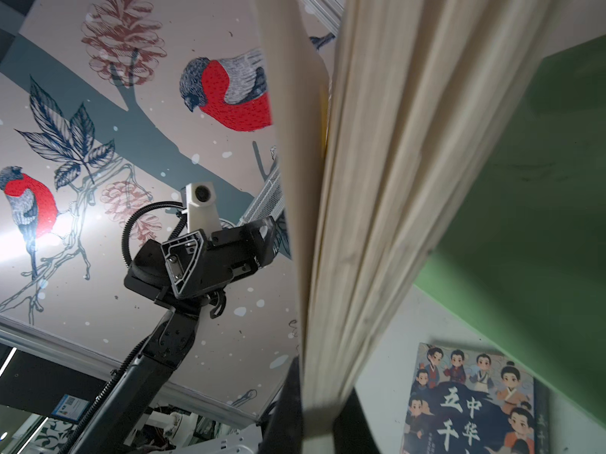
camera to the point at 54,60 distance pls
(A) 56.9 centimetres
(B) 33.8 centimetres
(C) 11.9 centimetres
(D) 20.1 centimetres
A

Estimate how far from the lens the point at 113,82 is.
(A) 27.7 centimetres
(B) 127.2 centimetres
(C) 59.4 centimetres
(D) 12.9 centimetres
C

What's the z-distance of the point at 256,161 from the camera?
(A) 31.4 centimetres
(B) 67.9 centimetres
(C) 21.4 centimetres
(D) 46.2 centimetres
B

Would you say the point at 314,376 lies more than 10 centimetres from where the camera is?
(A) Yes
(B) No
B

